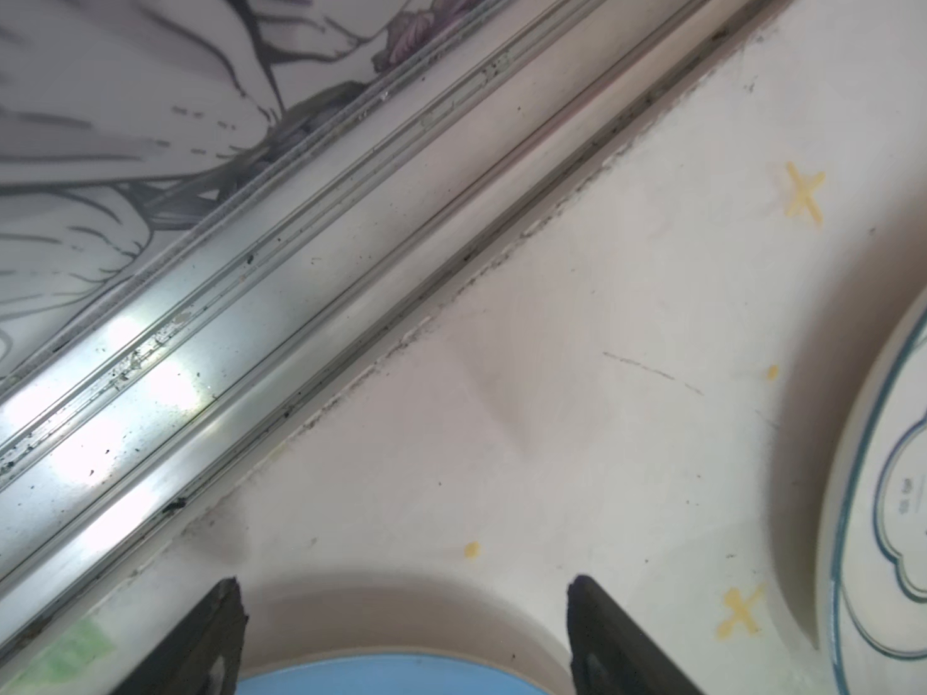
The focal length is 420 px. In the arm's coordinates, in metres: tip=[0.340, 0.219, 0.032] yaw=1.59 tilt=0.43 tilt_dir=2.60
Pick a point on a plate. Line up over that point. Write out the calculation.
Plate: at (898, 517)
Where the gripper would land: (386, 557)
Error right in the picture ≈ 0.195 m
Error up in the picture ≈ -0.011 m (measured in the arm's xy plane; from this camera angle, the point appears above the landing spot)
Picture right, in the arm's axes = (cos(yaw), sin(yaw)) = (cos(1.59), sin(1.59)) = (-0.019, 1.000)
Picture up, in the arm's axes = (-sin(yaw), cos(yaw)) = (-1.000, -0.019)
Move = error right × picture right + error up × picture up = 0.195 × (-0.019, 1.000) + (-0.011) × (-1.000, -0.019) = (0.007, 0.195) m
Goal = tip + move = (0.340, 0.219) + (0.007, 0.195) = (0.347, 0.414) m
Length of the move = √(0.007² + 0.195²) = 0.195 m
Lined up already (within 0.02 m)? 0.195 ≥ 0.02, so no
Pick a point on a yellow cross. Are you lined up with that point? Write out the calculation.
Yellow cross: at (807, 187)
Where the gripper would land: (386, 557)
Error right in the picture ≈ 0.138 m
Error up in the picture ≈ 0.098 m
Picture right, in the arm's axes = (cos(yaw), sin(yaw)) = (cos(1.59), sin(1.59)) = (-0.019, 1.000)
Picture up, in the arm's axes = (-sin(yaw), cos(yaw)) = (-1.000, -0.019)
Move = error right × picture right + error up × picture up = 0.138 × (-0.019, 1.000) + 0.098 × (-1.000, -0.019) = (-0.101, 0.136) m
Goal = tip + move = (0.340, 0.219) + (-0.101, 0.136) = (0.239, 0.355) m
Length of the move = √((-0.101)² + 0.136²) = 0.169 m
Lined up (within 0.02 m)? 0.169 ≥ 0.02, so no
